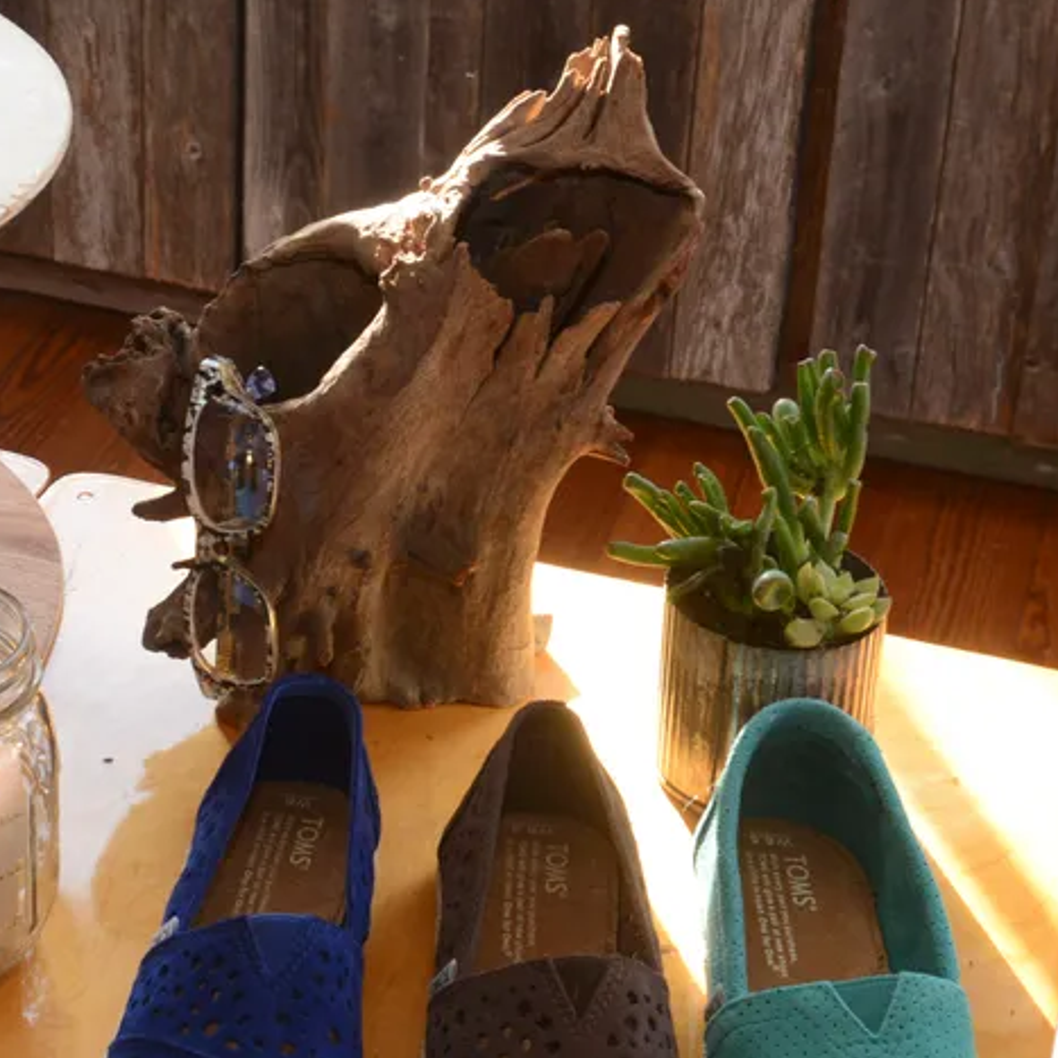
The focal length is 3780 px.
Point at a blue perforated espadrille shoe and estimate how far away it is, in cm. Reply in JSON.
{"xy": [846, 1052], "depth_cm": 116.3}
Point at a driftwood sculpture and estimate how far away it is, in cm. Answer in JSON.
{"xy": [429, 388], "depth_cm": 129.2}
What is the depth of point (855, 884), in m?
1.285
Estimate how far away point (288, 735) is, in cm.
132.8
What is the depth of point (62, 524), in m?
1.515
